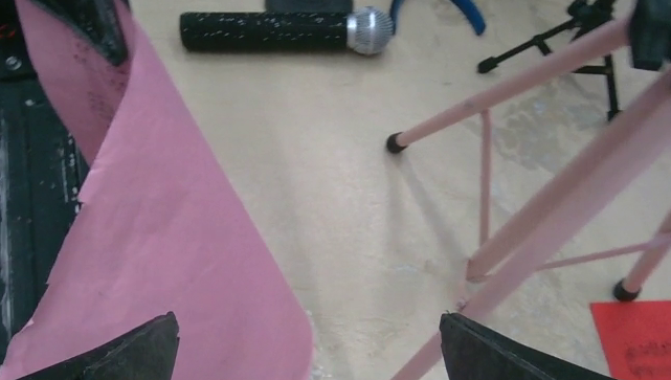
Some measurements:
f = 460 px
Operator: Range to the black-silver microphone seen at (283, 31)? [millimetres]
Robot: roughly 505 millimetres
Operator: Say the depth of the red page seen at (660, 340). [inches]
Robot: roughly 16.2 inches
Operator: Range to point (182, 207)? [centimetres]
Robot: roughly 22.8 centimetres
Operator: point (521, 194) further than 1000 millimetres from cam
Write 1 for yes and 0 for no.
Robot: 0
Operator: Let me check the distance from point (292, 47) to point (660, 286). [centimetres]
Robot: roughly 44.6 centimetres
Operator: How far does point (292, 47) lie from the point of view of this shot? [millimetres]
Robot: roughly 520 millimetres
